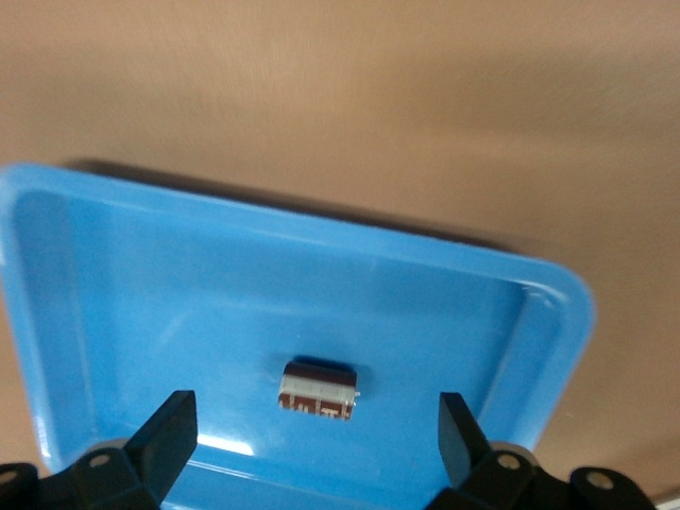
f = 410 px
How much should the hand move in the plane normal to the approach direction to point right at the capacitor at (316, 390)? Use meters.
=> 0.007 meters left and 0.027 meters down
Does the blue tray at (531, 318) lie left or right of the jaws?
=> right
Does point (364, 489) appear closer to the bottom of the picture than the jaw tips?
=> yes
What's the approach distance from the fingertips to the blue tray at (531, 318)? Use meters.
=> 0.075 meters
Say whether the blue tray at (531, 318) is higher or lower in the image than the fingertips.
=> higher
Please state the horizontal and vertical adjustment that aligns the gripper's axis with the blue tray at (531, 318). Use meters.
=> 0.119 meters right and 0.022 meters up
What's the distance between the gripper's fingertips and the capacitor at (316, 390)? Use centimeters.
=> 9.4 centimeters
